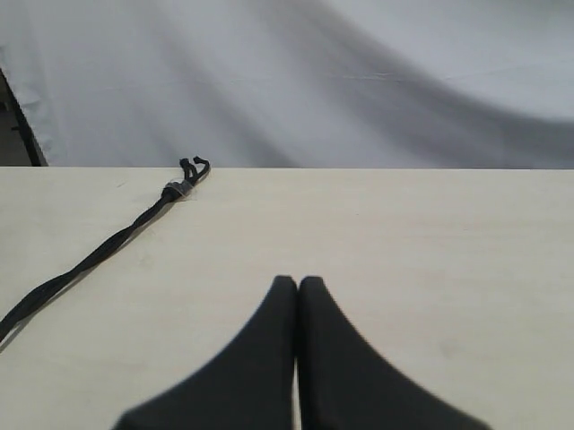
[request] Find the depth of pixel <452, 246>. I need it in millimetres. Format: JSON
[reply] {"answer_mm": 494}
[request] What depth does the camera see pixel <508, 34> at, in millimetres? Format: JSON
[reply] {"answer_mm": 674}
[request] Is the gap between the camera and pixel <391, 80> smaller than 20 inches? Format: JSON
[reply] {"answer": false}
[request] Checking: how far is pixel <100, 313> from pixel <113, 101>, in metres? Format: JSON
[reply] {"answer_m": 0.531}
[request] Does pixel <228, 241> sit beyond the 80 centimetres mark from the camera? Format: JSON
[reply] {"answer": false}
